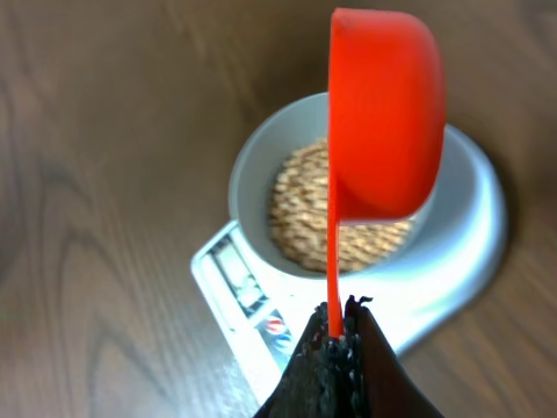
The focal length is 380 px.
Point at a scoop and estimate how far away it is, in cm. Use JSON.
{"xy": [386, 77], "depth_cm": 8.8}
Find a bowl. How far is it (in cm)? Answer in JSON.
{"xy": [296, 127], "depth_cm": 25.2}
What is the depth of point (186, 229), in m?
0.337
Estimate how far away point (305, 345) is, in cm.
8.1
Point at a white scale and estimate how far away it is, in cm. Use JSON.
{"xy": [262, 301], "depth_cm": 27.4}
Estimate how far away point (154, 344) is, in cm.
30.6
